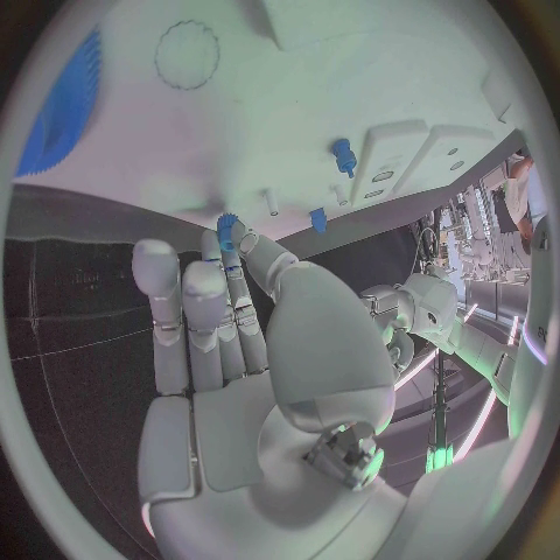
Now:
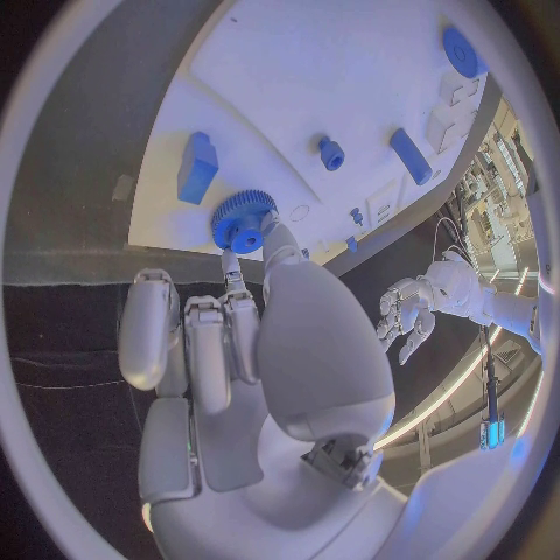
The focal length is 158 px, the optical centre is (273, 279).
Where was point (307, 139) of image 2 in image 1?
moved
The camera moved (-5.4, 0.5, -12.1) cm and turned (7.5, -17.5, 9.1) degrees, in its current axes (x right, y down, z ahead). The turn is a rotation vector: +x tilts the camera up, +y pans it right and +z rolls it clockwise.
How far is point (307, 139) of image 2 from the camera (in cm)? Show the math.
Match in image 1: it moved, so can't triangulate
Depth by eye ≈ 8.0 cm
